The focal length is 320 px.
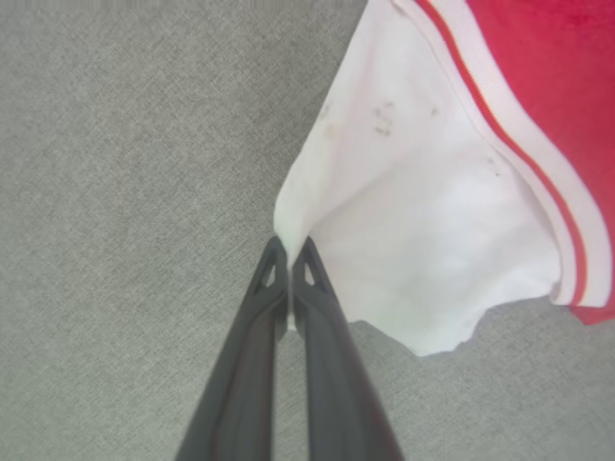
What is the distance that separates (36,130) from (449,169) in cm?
20.4

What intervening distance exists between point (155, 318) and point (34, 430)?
0.127 meters

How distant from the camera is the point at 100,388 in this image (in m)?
0.178

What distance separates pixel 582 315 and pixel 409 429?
0.103 meters

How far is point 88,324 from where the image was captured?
0.170 m

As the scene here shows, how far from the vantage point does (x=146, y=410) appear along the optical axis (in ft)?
0.579

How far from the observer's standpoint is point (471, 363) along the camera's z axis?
15.6 centimetres

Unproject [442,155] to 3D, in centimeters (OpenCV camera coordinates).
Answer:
(5.6, -3.1, 12.8)

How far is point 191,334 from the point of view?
0.537 ft

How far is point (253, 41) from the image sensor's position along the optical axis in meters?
0.136

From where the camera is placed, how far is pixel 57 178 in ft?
0.522

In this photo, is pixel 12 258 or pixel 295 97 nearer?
pixel 295 97

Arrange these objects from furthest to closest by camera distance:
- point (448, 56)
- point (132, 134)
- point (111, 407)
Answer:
point (111, 407) → point (132, 134) → point (448, 56)

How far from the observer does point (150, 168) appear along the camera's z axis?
15.1cm

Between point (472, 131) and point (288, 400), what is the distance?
0.512 ft

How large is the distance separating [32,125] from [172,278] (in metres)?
0.111

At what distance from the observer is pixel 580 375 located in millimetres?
157

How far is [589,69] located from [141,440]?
287 millimetres

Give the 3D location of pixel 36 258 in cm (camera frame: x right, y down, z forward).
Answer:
(-14.9, 1.6, 16.8)

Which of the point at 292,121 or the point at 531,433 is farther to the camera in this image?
the point at 531,433

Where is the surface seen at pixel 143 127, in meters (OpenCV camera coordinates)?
(-0.079, -0.050, 0.149)

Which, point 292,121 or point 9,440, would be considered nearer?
point 292,121

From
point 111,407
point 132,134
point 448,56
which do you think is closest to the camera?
point 448,56
